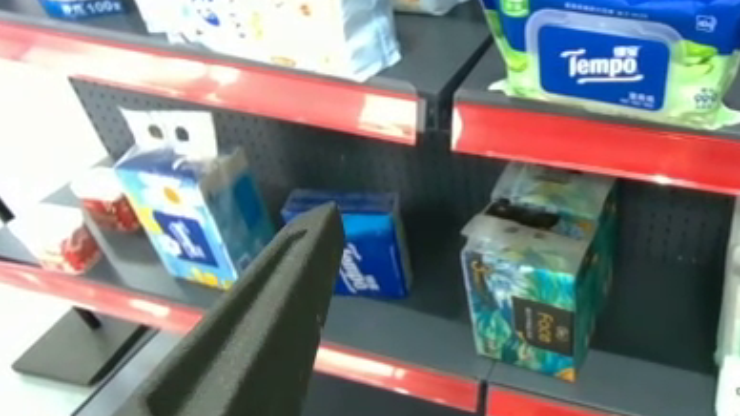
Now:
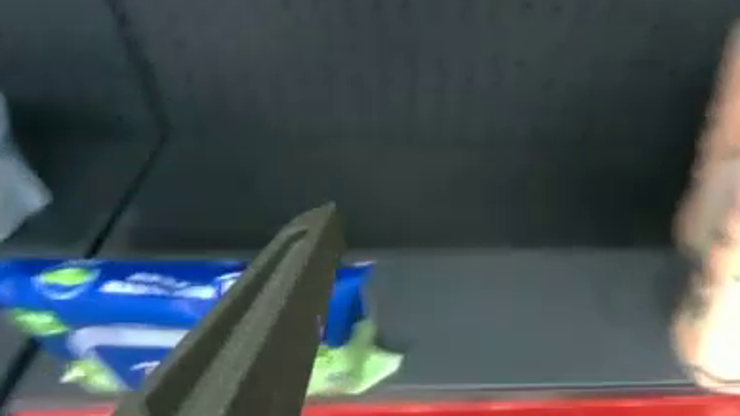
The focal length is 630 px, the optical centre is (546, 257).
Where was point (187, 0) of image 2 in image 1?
out of view
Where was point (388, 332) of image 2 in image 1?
[734, 97]
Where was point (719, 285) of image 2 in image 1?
out of view
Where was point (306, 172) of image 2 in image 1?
hidden
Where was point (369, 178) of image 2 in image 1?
hidden
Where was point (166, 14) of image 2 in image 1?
out of view
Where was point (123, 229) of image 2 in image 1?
hidden
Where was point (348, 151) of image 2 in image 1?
out of view
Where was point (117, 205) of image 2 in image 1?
hidden
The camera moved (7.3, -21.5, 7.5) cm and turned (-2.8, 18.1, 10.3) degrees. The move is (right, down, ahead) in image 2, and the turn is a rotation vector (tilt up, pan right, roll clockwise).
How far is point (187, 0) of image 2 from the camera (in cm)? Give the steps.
Match in image 1: out of view, so can't triangulate
Estimated depth: about 51.0 cm
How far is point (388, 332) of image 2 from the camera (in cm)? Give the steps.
Match in image 1: (734, 97)
Lens distortion: small
With the camera's turn undone = (734, 97) rotated by (2.8, -18.1, -10.3) degrees = (498, 57)
Shift in y = 57 - 332 = -275 px
Pixels from centre = 57 - 257 = -200 px
Depth = (focal length * move down - pixels from centre * move ahead) / shift = (630 * (-21.5) - (-200) * 7.5) / (-275) = (-13545 - (-1500)) / (-275) = -12045 / (-275) = 43.8 cm
